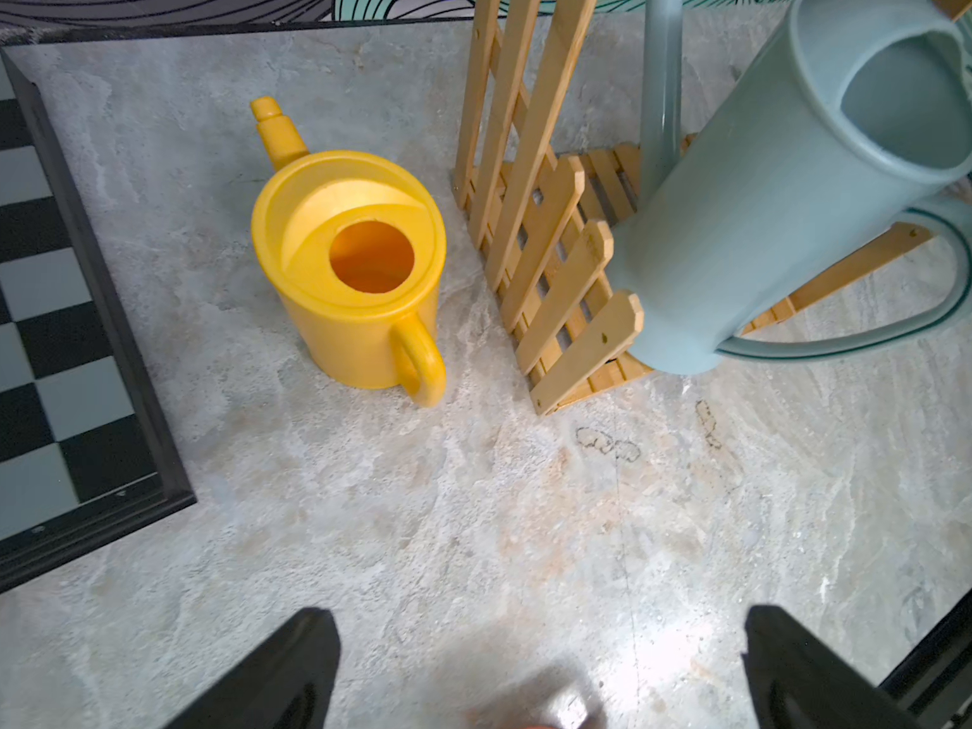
> the chessboard at pixel (55,444) less than 10 cm from the end effector fingertips
True or false?
False
> How do I reposition the tool tip sideways and up or down so it's aimed at the yellow watering can at pixel (346,219) in centimetres?
10.1 cm left; 6.0 cm up
> After going 40 cm forward, am I still short of the yellow watering can at pixel (346,219)? True or false?
False
